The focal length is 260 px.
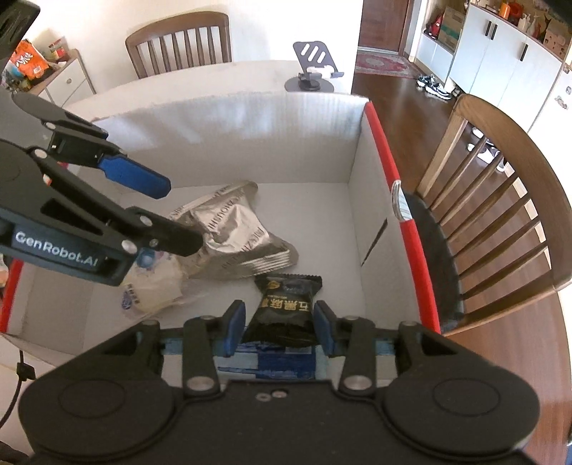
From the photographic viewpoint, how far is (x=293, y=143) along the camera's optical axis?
23.4cm

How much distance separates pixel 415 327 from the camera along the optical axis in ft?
0.278

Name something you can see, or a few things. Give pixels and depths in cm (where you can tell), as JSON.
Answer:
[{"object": "black snack packet", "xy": [286, 307], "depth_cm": 17.8}, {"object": "pale clear-wrapped bun", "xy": [154, 286]}, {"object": "blue-and-white packet", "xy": [272, 361], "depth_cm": 18.2}]

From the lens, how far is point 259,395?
0.053 m

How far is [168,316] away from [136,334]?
5.55 inches

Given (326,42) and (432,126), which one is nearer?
(326,42)

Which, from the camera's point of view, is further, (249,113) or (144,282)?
(249,113)

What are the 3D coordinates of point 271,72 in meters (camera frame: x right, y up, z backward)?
(-0.014, 0.317, -0.418)

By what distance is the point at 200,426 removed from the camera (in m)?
0.041

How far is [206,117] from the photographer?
0.207 meters

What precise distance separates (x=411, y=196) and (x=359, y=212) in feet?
1.759

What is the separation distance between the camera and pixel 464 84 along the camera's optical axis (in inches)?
58.06

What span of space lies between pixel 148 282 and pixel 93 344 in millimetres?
105

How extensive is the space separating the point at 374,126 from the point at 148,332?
0.192m

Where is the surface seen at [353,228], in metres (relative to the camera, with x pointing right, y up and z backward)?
(0.071, 0.015, -0.253)

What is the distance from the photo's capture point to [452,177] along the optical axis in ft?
1.795

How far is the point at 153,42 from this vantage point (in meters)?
0.794

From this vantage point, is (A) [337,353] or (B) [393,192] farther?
(B) [393,192]
